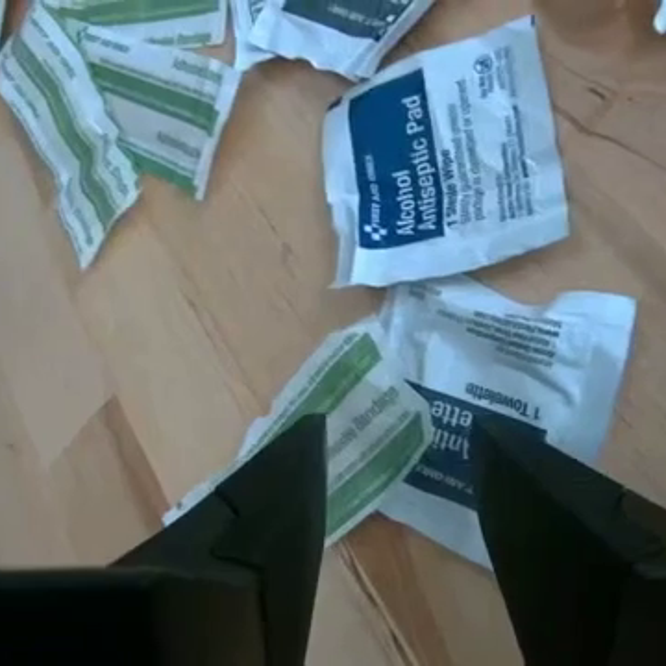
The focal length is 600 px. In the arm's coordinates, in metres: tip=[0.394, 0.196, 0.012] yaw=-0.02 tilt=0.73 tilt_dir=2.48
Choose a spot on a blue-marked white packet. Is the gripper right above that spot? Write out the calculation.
Blue-marked white packet: at (450, 150)
Going straight down, the gripper lands at: (446, 427)
Gap right in the picture ≈ 0.002 m
Gap up in the picture ≈ 0.057 m
Picture right, in the arm's axes = (cos(yaw), sin(yaw)) = (cos(-0.02), sin(-0.02)) = (1.000, -0.020)
Picture up, in the arm's axes = (-sin(yaw), cos(yaw)) = (0.020, 1.000)
Move = gap right × picture right + gap up × picture up = 0.002 × (1.000, -0.020) + 0.057 × (0.020, 1.000) = (0.003, 0.057) m
New position = tip + move = (0.394, 0.196) + (0.003, 0.057) = (0.397, 0.253) m
Length of the move = √(0.003² + 0.057²) = 0.057 m
Lined up (within 0.02 m)? 0.057 ≥ 0.02, so no
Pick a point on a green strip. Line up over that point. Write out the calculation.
Green strip: at (348, 426)
Going straight down, the gripper lands at: (446, 427)
Gap right in the picture ≈ -0.024 m
Gap up in the picture ≈ -0.001 m
Picture right, in the arm's axes = (cos(yaw), sin(yaw)) = (cos(-0.02), sin(-0.02)) = (1.000, -0.020)
Picture up, in the arm's axes = (-sin(yaw), cos(yaw)) = (0.020, 1.000)
Move = gap right × picture right + gap up × picture up = -0.024 × (1.000, -0.020) + (-0.001) × (0.020, 1.000) = (-0.024, -0.001) m
New position = tip + move = (0.394, 0.196) + (-0.024, -0.001) = (0.370, 0.195) m
Length of the move = √((-0.024)² + (-0.001)²) = 0.024 m
Lined up before the move (within 0.02 m)? 0.024 ≥ 0.02, so no
